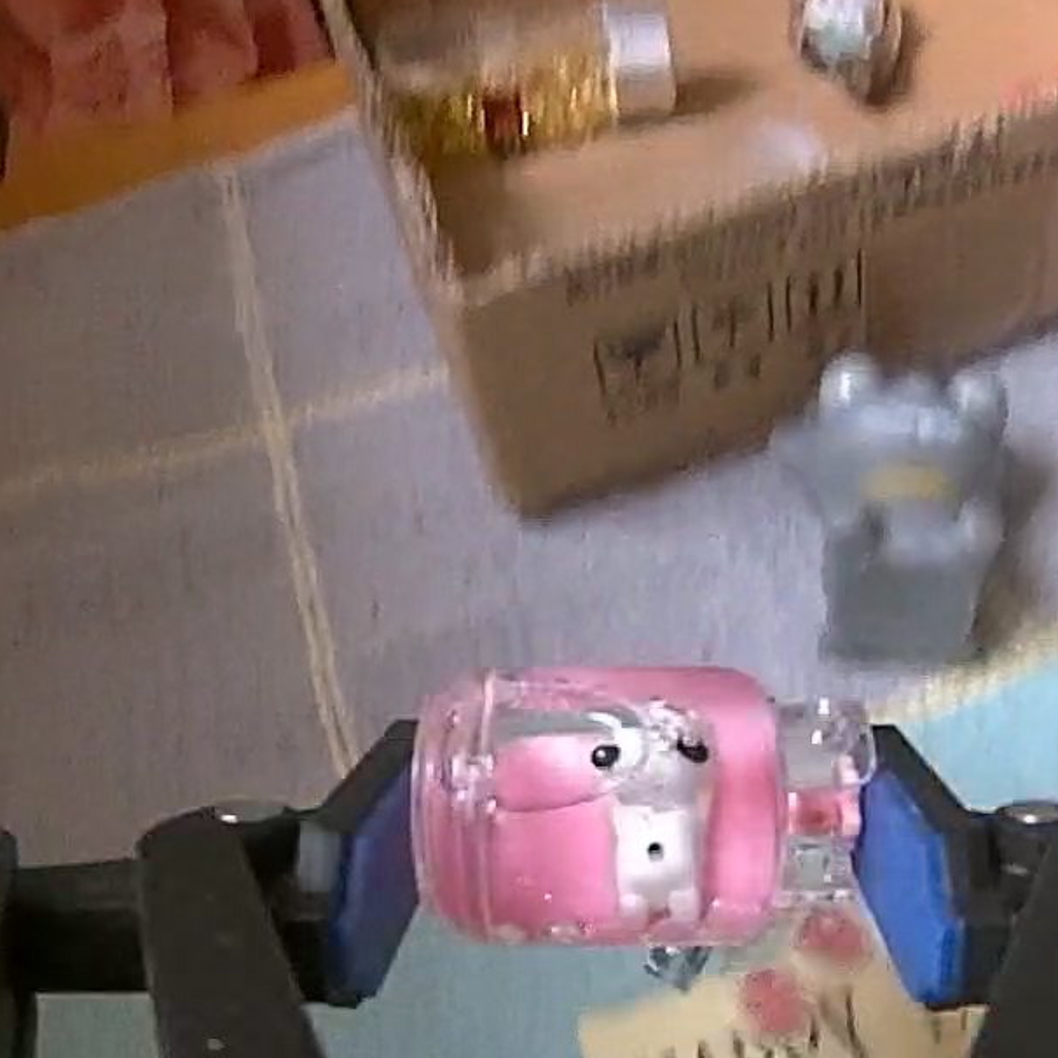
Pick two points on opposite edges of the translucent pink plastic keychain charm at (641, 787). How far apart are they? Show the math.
Actual size: about 3.0 cm
Endpoints: (641, 669), (641, 947)
Size in pixels = 947 - 669 = 278 px
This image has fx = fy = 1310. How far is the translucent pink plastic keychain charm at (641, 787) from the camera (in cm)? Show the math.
Distance from the camera = focal length * actual size / size in pixels = 1310 * 3.0 / 278 = 14.1 cm
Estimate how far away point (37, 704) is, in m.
0.297
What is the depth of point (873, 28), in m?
0.424
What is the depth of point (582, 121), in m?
0.403
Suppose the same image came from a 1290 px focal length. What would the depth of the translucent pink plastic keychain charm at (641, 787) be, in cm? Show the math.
Distance from the camera = focal length * actual size / size in pixels = 1290 * 3.0 / 278 = 13.9 cm
